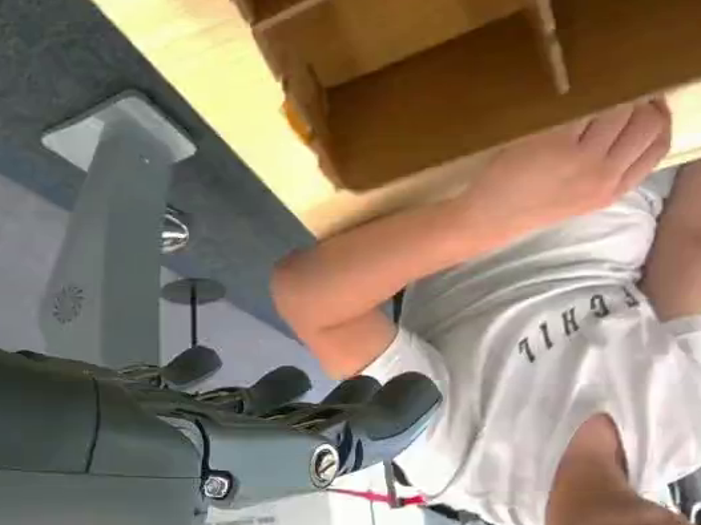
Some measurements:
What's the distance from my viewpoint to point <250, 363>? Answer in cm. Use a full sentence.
Seen from the camera, point <250, 363> lies at a depth of 388.0 cm.
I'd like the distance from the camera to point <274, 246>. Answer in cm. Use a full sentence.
Measured from the camera, point <274, 246> is 229.2 cm away.
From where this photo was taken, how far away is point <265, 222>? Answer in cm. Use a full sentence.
From the lens, point <265, 222> is about 211.4 cm away.
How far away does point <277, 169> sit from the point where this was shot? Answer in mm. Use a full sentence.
Measured from the camera, point <277, 169> is 475 mm away.
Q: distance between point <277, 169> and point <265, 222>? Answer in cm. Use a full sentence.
A string stretched from point <277, 169> to point <265, 222> would measure 166.1 cm.
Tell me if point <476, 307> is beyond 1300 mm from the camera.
no
